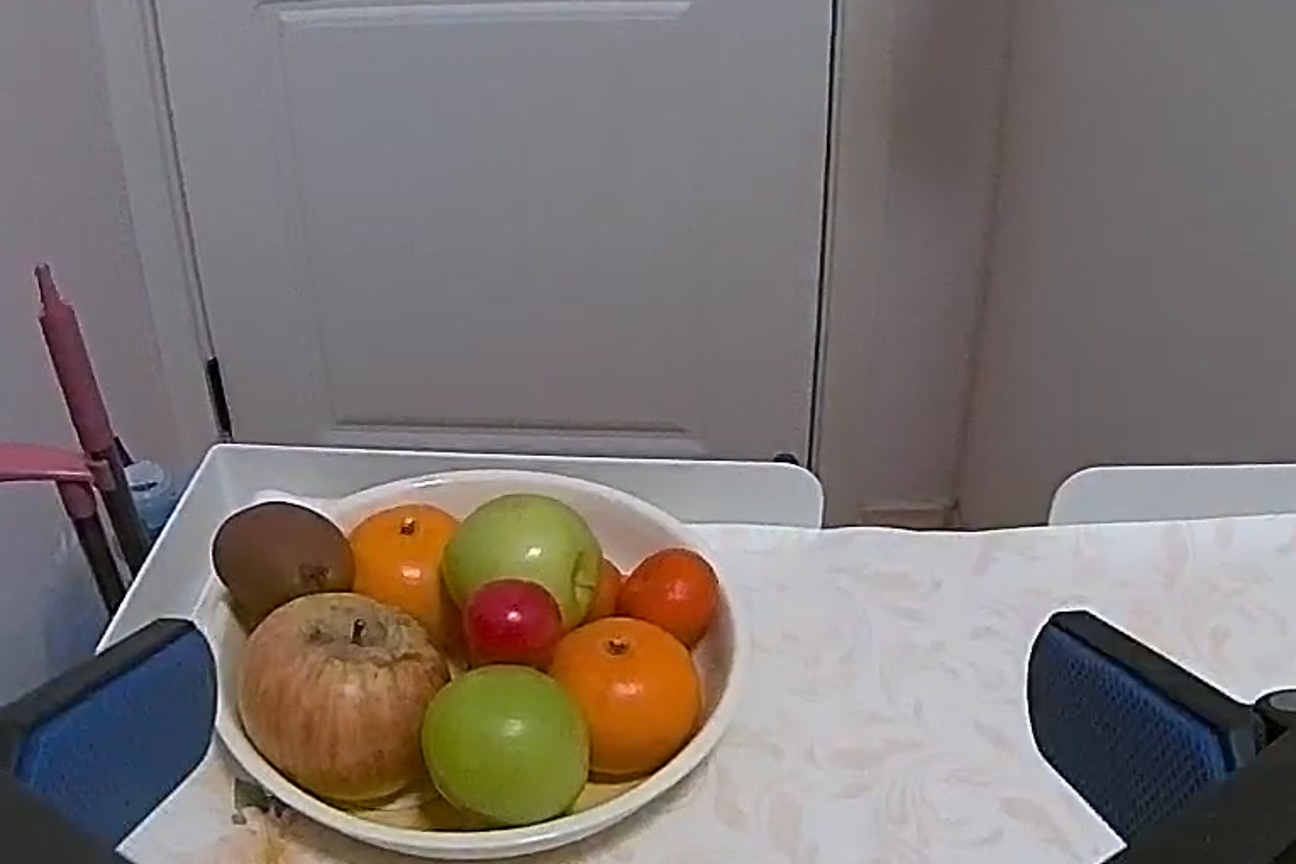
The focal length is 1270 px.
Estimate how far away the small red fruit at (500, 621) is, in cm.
41.1
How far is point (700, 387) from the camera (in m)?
1.557
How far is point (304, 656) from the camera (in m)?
0.389
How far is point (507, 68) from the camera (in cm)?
136.8
